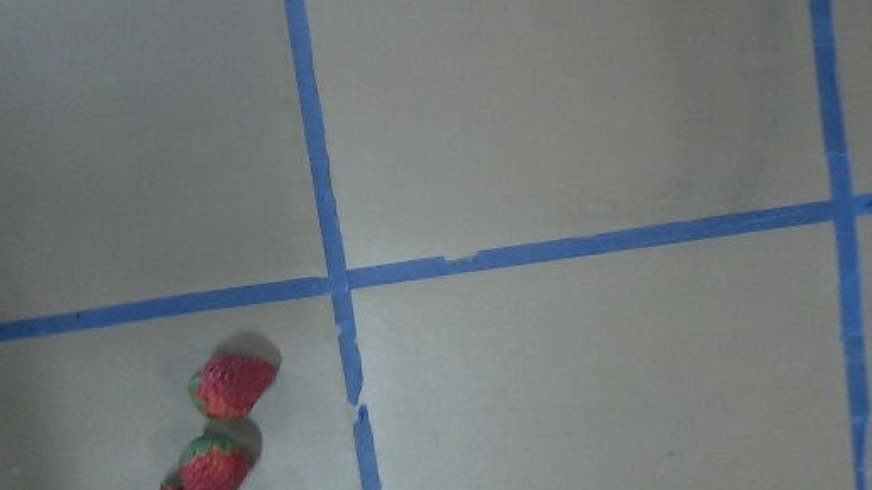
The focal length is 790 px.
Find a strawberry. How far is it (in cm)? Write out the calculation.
Pixel: (225, 389)
Edges: (203, 412), (256, 358)
Span in the image = √((256 - 203)² + (412 - 358)²) = 76 px
Physical span ≈ 3.5 cm
Depth = focal length · physical span / span in the image = 790 · 3.5 / 76 = 36.4 cm
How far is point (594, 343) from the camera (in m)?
0.383
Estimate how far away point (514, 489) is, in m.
0.394
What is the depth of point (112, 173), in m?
0.389
